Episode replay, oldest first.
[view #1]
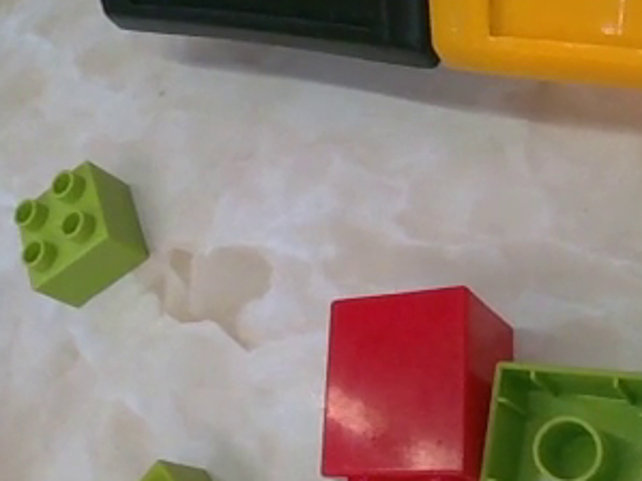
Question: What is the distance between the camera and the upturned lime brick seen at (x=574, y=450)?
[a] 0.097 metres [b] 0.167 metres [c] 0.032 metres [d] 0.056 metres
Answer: [b]

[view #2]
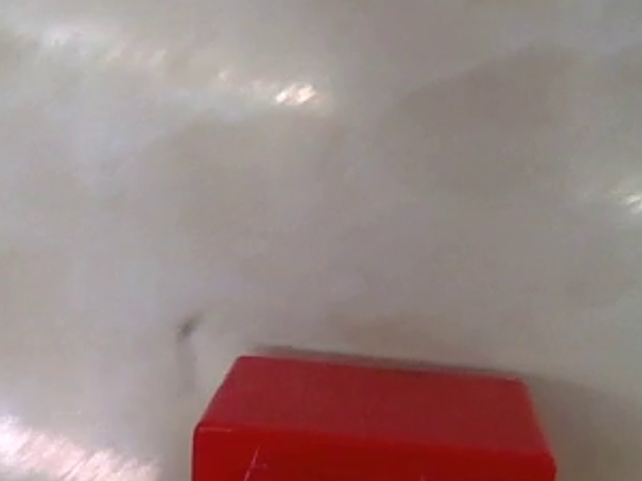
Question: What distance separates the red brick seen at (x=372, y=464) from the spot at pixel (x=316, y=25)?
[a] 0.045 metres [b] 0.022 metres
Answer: [a]

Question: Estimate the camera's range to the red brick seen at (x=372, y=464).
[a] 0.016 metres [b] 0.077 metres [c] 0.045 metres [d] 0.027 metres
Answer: [b]

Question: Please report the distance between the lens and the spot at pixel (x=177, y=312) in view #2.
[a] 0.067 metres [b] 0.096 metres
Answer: [b]

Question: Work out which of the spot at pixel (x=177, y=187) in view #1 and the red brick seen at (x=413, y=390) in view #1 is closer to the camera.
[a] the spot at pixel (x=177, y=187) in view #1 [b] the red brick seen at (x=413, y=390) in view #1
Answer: [b]

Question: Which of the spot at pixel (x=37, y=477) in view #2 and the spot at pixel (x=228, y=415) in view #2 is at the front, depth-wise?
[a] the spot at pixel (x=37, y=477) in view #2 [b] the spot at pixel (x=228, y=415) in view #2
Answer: [b]

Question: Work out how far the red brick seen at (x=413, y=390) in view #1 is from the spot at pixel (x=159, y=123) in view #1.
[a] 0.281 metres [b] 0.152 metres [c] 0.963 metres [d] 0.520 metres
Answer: [b]

